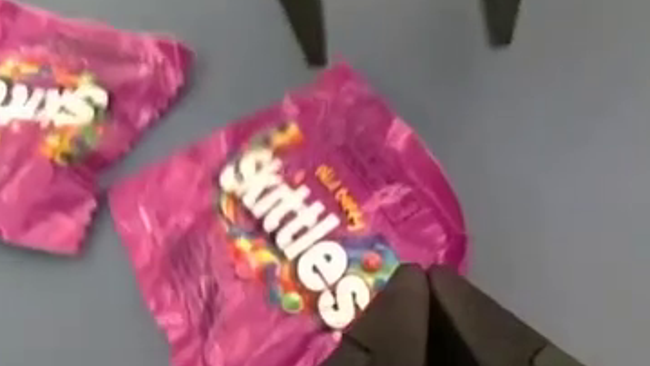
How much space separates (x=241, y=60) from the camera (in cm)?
17.3

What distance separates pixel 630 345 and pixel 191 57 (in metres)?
0.135

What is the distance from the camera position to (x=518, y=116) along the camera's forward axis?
15.2 centimetres

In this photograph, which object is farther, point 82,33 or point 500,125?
point 82,33

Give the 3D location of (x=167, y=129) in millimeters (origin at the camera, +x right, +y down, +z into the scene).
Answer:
(-42, -14, 163)

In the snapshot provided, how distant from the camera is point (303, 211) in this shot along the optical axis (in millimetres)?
137

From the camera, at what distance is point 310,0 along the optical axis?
0.130m

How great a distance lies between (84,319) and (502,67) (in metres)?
0.123

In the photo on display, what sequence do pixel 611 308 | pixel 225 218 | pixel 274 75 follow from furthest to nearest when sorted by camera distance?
pixel 274 75
pixel 225 218
pixel 611 308

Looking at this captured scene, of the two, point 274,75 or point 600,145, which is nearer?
point 600,145

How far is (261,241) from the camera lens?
0.449 ft

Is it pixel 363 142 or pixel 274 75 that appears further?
pixel 274 75

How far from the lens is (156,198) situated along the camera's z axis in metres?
0.151

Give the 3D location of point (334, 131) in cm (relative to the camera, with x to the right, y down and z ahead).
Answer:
(0.3, -1.3, 14.8)

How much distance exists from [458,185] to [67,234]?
9.4 centimetres

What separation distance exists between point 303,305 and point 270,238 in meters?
0.018

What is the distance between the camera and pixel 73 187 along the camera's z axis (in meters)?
0.149

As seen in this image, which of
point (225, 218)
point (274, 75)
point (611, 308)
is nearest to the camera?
point (611, 308)

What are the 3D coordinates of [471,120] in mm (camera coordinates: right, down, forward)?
(39, -16, 153)

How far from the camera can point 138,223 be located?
148mm

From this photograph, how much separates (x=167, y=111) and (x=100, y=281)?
0.050 meters

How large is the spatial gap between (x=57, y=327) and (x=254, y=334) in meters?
0.046

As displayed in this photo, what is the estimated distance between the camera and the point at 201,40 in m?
0.179
